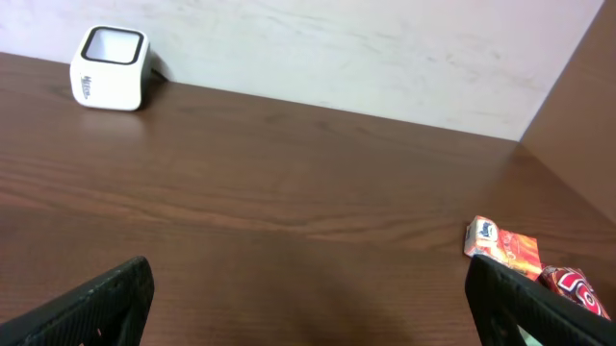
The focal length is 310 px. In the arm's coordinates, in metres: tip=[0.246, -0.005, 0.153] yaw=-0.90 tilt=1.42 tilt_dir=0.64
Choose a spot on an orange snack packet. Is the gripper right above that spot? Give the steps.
Orange snack packet: pixel (512, 249)
Spot straight below the gripper: below the picture
Offset right in the picture ≈ 0.257 m
Offset up in the picture ≈ 0.180 m
Picture right, in the arm's axes = (cos(yaw), sin(yaw)) = (cos(-0.90), sin(-0.90)) = (0.622, -0.783)
Picture up, in the arm's axes = (-sin(yaw), cos(yaw)) = (0.783, 0.622)
Move = offset right × picture right + offset up × picture up = 0.257 × (0.622, -0.783) + 0.180 × (0.783, 0.622) = (0.301, -0.089) m
Target = tip + move = (0.246, -0.005) + (0.301, -0.089) = (0.547, -0.094) m
Length of the move = √(0.301² + (-0.089)²) = 0.314 m
Lined up (within 0.02 m)? 0.314 ≥ 0.02, so no
